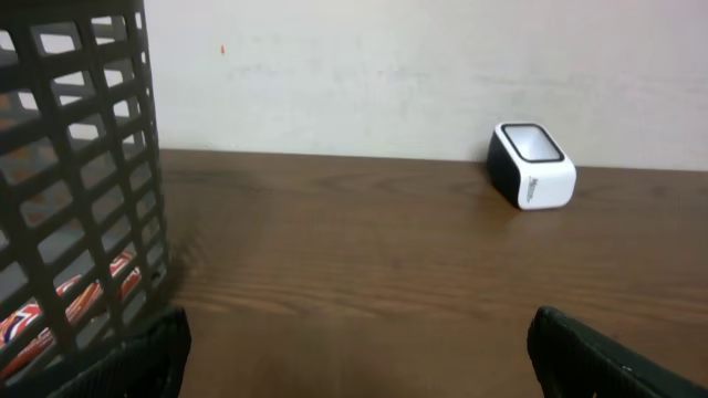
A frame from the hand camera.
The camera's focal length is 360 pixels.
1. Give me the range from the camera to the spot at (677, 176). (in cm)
61.6 cm
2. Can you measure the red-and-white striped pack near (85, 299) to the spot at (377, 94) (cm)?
46.6 cm
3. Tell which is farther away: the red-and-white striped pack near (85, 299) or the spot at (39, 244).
the red-and-white striped pack near (85, 299)
